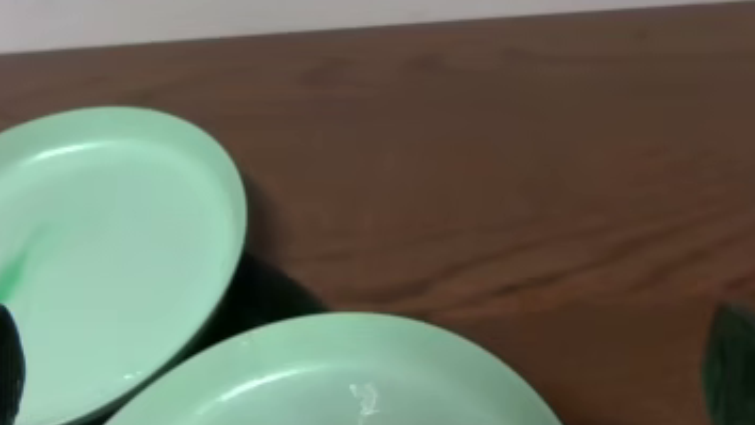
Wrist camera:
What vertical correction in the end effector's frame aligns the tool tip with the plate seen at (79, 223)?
13.0 cm down

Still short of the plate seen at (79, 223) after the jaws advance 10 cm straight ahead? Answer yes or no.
yes

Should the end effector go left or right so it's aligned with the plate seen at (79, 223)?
left

